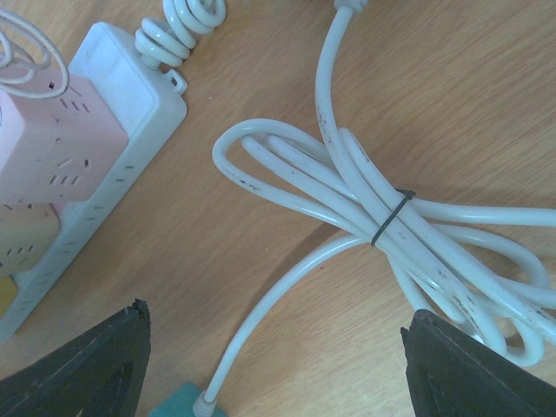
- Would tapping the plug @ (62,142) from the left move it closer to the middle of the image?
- yes
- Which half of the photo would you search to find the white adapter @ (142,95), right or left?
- left
